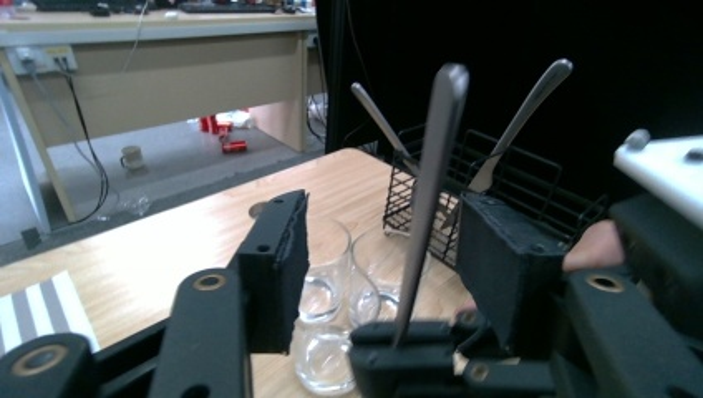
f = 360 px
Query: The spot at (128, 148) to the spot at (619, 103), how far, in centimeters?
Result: 206.1 cm or so.
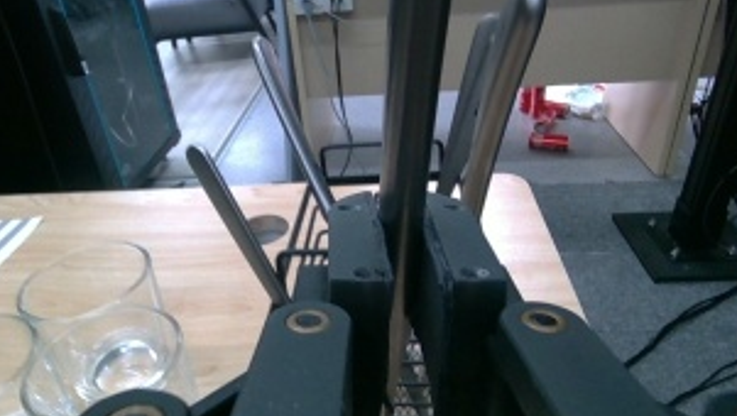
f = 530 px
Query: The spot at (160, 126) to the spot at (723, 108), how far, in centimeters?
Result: 179.5 cm or so.
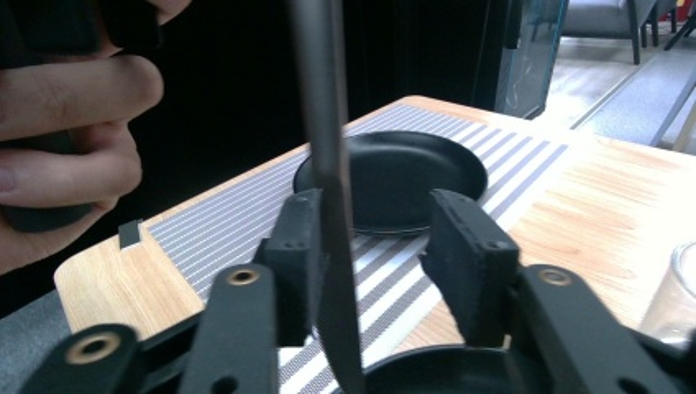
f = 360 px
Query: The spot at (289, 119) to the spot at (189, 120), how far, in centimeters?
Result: 36.2 cm or so.
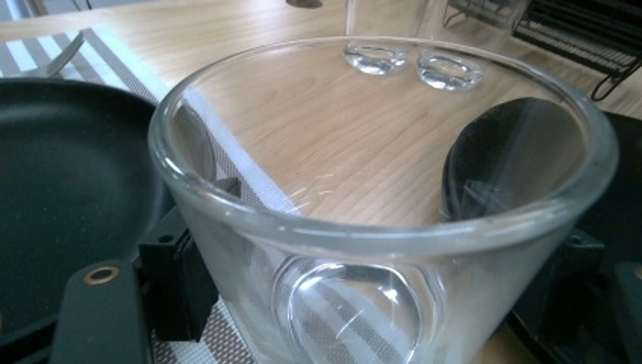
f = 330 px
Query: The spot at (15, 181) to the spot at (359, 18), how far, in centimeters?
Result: 26.1 cm or so.
